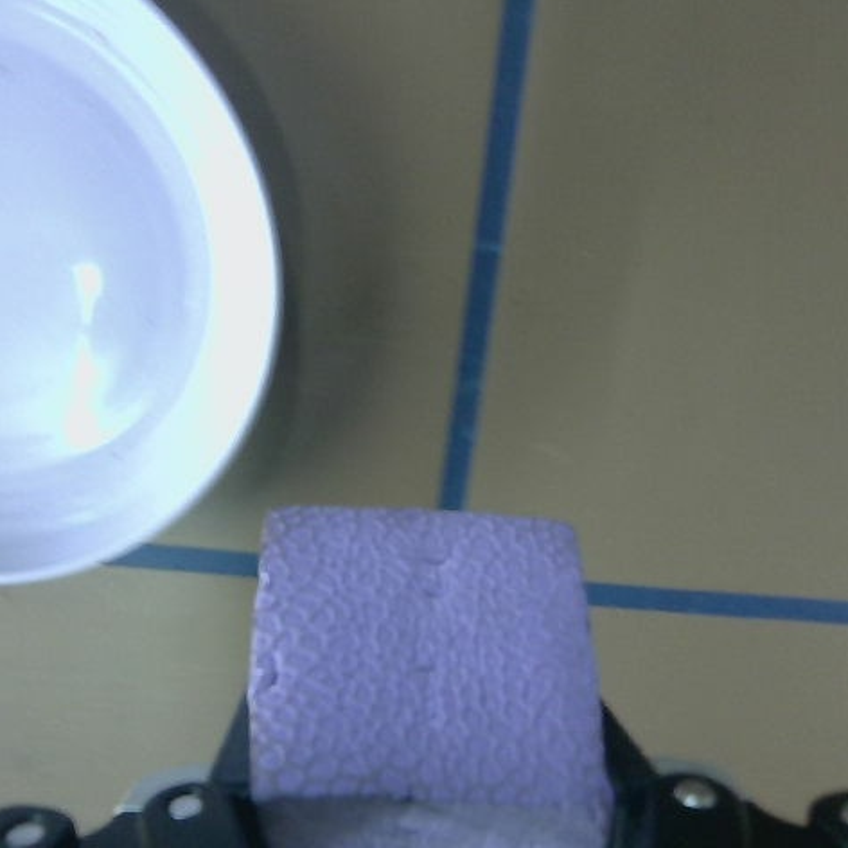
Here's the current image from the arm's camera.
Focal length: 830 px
the purple block distance from lens = 12.3 cm
width across the purple block = 5.2 cm
